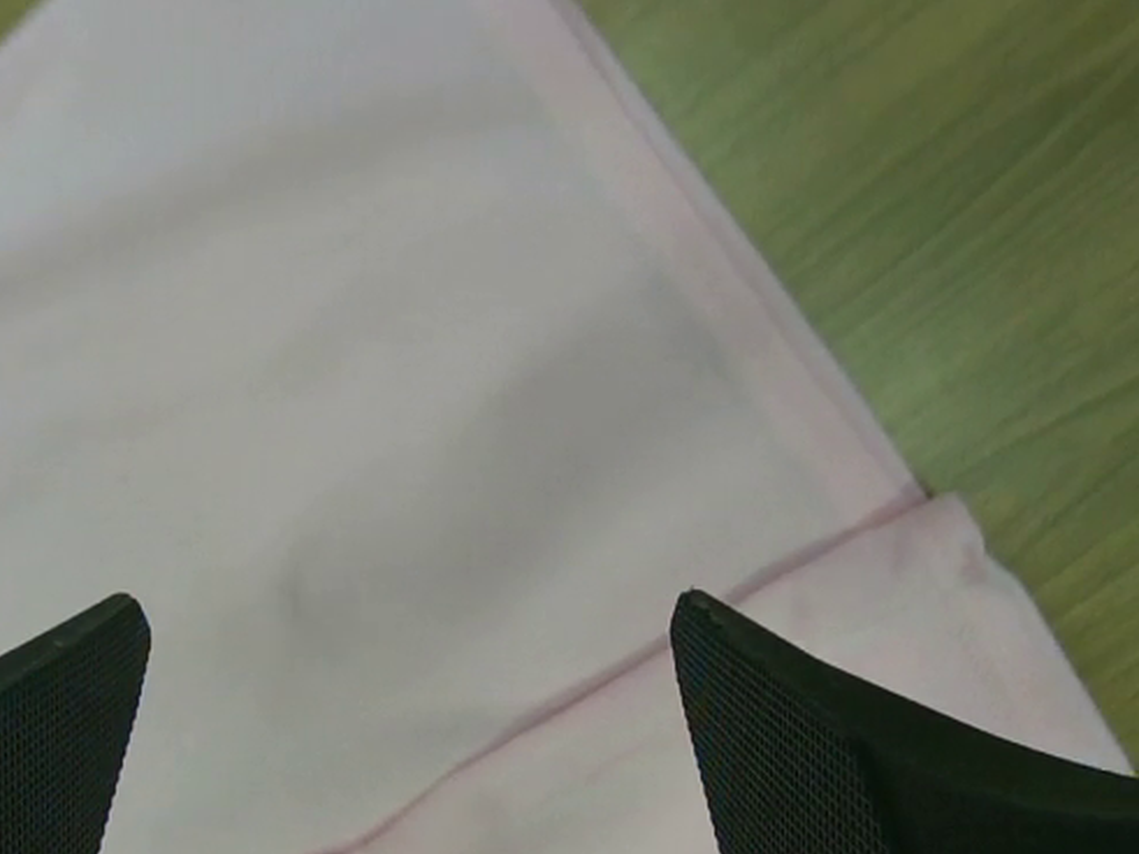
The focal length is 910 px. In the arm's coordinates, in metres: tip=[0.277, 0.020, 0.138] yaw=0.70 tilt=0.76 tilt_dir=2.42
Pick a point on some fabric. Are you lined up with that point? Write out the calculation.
Fabric: pixel (291, 307)
Spot straight below the gripper: (478, 513)
Offset right in the picture ~ -0.054 m
Offset up in the picture ~ 0.060 m
Picture right, in the arm's axes = (cos(yaw), sin(yaw)) = (cos(0.70), sin(0.70)) = (0.765, 0.644)
Picture up, in the arm's axes = (-sin(yaw), cos(yaw)) = (-0.644, 0.765)
Move = offset right * picture right + offset up * picture up = -0.054 * (0.765, 0.644) + 0.060 * (-0.644, 0.765) = (-0.080, 0.011) m
Goal = tip + move = (0.277, 0.020) + (-0.080, 0.011) = (0.197, 0.031) m
Distance to move = sqrt((-0.080)**2 + 0.011**2) = 0.081 m
Lined up (within 0.02 m)? 0.081 >= 0.02, so no
